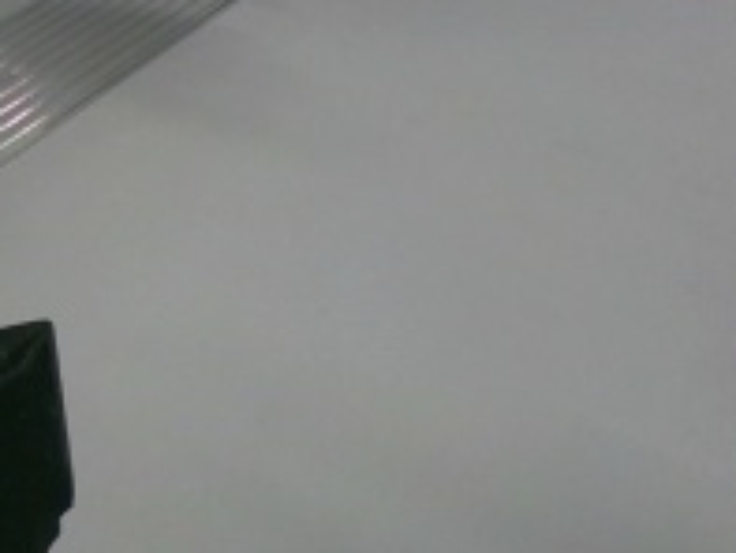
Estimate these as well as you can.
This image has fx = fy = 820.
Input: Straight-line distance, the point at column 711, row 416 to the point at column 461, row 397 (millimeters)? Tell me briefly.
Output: Somewhere around 62 millimeters.
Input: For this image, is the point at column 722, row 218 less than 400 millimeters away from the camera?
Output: yes
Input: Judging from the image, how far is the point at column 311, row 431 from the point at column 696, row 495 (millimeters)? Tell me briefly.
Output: Around 94 millimeters, point to point.
